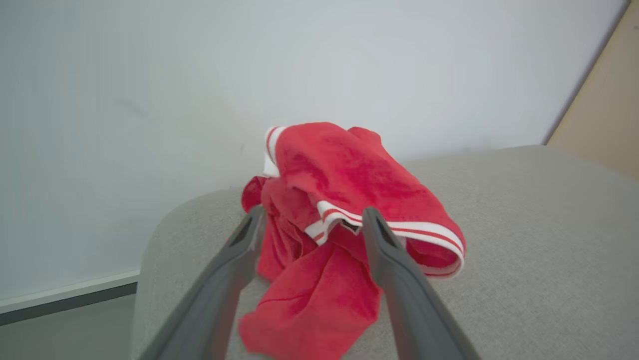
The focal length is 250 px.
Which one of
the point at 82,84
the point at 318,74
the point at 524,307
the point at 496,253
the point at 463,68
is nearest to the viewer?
the point at 524,307

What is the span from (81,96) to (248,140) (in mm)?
250

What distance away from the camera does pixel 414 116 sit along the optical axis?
0.571 m

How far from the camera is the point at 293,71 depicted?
42.2 centimetres

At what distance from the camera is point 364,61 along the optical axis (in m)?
0.455

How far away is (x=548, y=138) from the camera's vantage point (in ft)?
2.813

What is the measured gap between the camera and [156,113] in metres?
0.384

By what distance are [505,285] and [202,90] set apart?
0.479 meters

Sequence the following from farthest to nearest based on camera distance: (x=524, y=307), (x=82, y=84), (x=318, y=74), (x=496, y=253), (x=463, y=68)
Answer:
(x=463, y=68), (x=318, y=74), (x=82, y=84), (x=496, y=253), (x=524, y=307)

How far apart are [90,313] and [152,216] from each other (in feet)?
0.945

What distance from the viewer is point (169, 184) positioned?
46.1cm

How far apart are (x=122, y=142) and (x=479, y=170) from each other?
0.589 metres

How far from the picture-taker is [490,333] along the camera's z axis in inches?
7.42

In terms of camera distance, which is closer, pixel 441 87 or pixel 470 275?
pixel 470 275

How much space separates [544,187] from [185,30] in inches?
23.15

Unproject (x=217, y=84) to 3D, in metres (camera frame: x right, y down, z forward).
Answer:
(-0.162, -0.189, 0.393)

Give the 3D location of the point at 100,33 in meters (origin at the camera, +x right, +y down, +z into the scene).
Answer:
(-0.287, -0.222, 0.304)

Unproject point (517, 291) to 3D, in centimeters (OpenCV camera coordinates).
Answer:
(19.0, 8.6, 21.8)

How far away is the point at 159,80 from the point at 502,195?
1.759 feet

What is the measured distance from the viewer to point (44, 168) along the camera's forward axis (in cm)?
36.6

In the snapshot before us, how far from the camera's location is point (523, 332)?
189mm

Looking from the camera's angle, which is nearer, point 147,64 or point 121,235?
point 147,64
